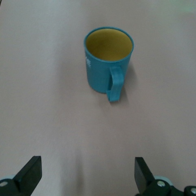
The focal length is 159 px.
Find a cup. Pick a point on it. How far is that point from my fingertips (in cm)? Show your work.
Where the fingertips would meet: at (88, 159), depth ≈ 16.4 cm
Cup: at (107, 65), depth ≈ 24.3 cm
Forward = object depth − fingertip depth = 24.3 − 16.4 = 7.9 cm
Right of the fingertips ≈ 2.4 cm
Down from the fingertips ≈ -11.4 cm
Distance = √(forward² + right² + down²) = √(7.9² + 2.4² + (-11.4)²) = 14.1 cm
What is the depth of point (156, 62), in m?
0.363
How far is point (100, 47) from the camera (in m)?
0.295
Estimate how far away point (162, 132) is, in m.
0.277
